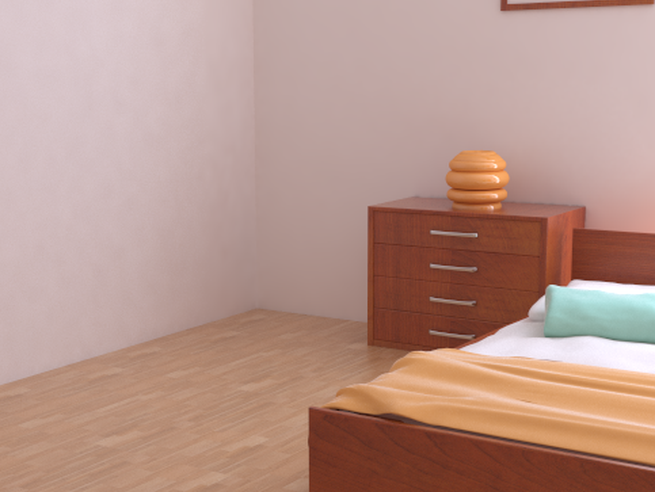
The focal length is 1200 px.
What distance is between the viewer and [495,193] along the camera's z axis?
509cm

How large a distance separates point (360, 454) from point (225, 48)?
2.98m

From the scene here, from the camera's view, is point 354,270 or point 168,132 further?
point 354,270

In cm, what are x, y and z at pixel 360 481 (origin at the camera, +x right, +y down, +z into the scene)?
(9, 64, 328)

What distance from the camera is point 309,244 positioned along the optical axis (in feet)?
19.5

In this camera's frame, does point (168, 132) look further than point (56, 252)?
Yes

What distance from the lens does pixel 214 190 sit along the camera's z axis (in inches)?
228

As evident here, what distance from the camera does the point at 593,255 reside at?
493 centimetres

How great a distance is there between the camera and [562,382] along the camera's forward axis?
11.4 feet

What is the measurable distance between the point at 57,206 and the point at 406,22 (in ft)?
5.90

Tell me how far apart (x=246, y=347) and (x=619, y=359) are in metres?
1.95

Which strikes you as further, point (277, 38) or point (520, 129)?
point (277, 38)

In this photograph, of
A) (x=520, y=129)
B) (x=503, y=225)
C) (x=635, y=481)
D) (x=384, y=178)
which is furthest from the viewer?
(x=384, y=178)

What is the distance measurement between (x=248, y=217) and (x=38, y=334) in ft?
4.99

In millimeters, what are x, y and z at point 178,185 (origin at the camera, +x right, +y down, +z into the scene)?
(-691, -283, 5540)

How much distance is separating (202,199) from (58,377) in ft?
4.21

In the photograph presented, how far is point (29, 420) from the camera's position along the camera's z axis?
13.8 feet

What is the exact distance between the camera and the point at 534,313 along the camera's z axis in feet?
14.4

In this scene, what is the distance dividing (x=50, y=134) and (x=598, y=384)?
2476 mm

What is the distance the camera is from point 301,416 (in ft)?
14.0

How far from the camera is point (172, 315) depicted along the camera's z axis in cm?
558

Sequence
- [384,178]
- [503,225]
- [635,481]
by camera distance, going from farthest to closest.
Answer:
[384,178] > [503,225] > [635,481]

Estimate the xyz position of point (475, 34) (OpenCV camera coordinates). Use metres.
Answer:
(0.64, -0.92, 5.34)
